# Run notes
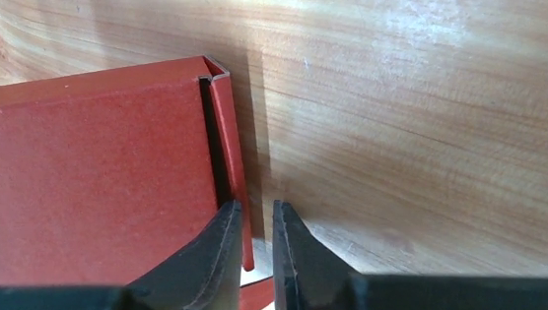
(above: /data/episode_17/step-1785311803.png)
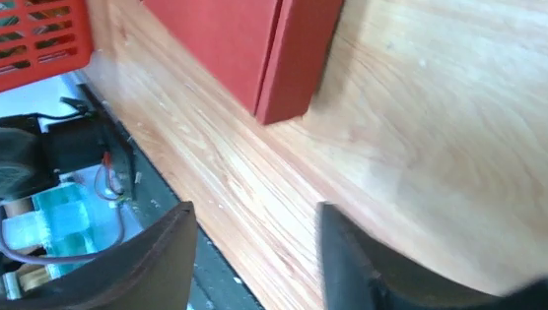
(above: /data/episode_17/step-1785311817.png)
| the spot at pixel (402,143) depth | 14.6 centimeters |
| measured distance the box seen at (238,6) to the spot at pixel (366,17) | 4.7 centimeters |
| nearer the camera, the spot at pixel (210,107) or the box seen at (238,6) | The box seen at (238,6) |
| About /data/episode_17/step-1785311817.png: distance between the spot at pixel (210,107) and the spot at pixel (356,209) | 12.7 centimeters |
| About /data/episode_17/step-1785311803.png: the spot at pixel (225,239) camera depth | 10.5 centimeters |
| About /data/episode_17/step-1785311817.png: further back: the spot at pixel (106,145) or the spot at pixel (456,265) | The spot at pixel (106,145) |
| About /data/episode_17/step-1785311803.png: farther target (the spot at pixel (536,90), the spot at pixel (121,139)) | The spot at pixel (121,139) |
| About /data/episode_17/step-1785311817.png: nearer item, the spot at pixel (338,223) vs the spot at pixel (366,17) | The spot at pixel (338,223) |
